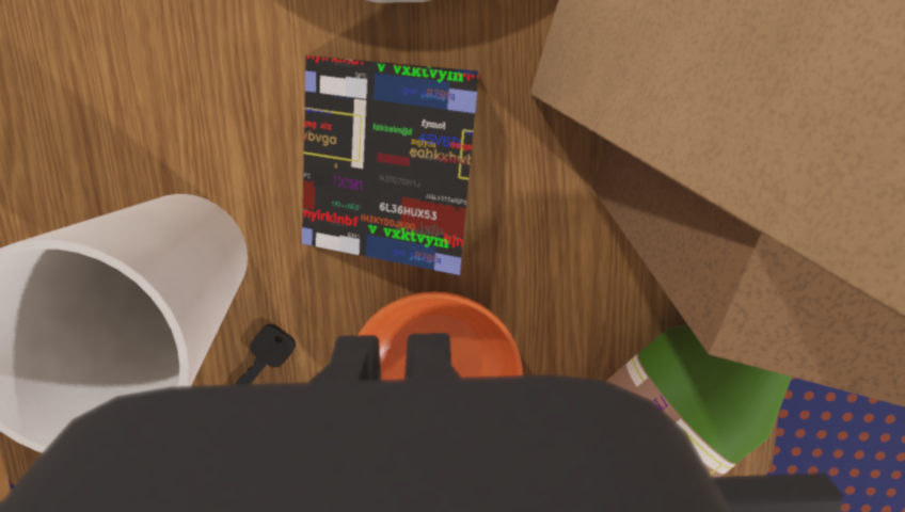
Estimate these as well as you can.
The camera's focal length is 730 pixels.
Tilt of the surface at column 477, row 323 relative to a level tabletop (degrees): 34
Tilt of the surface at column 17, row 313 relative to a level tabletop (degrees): 84
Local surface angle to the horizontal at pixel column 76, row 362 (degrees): 84
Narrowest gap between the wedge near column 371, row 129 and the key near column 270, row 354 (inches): 2
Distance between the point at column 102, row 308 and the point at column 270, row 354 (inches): 3
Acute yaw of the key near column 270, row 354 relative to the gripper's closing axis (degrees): 49
